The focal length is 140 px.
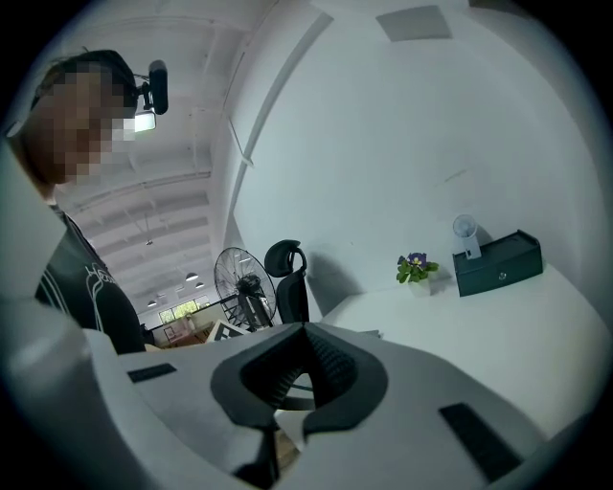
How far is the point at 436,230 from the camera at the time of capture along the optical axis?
1.221 ft

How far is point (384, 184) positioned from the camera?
1.518 ft

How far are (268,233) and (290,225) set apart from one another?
35.6cm

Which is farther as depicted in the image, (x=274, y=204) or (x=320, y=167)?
(x=274, y=204)

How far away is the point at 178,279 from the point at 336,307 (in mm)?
7079

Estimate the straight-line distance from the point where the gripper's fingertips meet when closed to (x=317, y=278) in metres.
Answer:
0.809

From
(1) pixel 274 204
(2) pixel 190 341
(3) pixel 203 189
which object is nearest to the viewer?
(1) pixel 274 204

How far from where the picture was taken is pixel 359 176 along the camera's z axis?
52.4 centimetres

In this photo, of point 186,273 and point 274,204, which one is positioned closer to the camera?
point 274,204

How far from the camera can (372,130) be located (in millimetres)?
422

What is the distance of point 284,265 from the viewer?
0.667 m

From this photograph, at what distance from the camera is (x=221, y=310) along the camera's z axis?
88.25 inches

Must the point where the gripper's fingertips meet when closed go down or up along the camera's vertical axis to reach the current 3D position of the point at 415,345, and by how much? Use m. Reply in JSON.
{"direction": "down", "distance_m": 0.155}

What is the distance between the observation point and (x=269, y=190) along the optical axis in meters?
1.035

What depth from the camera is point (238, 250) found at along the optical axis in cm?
123.1

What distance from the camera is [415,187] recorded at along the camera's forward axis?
38.7cm

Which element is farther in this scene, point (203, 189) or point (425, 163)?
point (203, 189)

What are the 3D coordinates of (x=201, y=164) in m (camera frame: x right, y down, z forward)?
(-1.852, -1.451, 1.995)

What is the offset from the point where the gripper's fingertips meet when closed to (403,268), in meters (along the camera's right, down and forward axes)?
(0.300, 0.013, 0.283)

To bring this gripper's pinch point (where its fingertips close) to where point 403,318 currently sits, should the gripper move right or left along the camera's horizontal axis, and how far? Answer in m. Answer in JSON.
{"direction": "right", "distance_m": 0.275}

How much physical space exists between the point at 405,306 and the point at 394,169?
45.5 cm

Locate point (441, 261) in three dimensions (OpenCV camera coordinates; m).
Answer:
(0.448, 0.050, 0.380)

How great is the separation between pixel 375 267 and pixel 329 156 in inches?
21.24

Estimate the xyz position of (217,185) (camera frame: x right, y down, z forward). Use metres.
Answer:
(-1.454, -1.003, 2.028)

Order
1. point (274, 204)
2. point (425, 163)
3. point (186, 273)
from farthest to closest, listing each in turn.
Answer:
1. point (186, 273)
2. point (274, 204)
3. point (425, 163)

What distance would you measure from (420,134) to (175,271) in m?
7.132

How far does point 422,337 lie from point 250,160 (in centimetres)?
152.2
